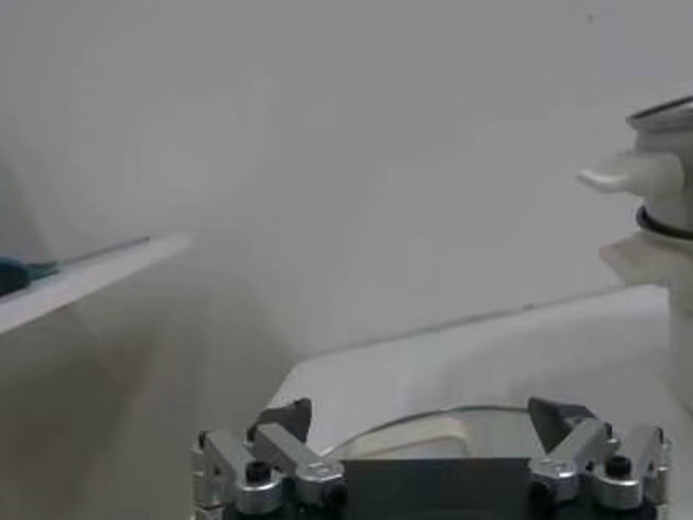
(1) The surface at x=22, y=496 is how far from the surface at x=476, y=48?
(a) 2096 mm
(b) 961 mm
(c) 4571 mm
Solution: b
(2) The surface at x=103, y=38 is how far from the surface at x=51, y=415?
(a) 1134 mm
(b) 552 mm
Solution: b
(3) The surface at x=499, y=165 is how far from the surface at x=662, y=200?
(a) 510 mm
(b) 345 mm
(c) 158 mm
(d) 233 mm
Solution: b
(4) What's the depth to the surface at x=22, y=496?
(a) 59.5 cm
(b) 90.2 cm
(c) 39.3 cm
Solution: b
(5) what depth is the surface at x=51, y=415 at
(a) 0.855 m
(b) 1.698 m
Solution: a
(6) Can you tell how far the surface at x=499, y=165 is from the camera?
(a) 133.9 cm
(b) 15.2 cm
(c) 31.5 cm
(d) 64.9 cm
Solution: d
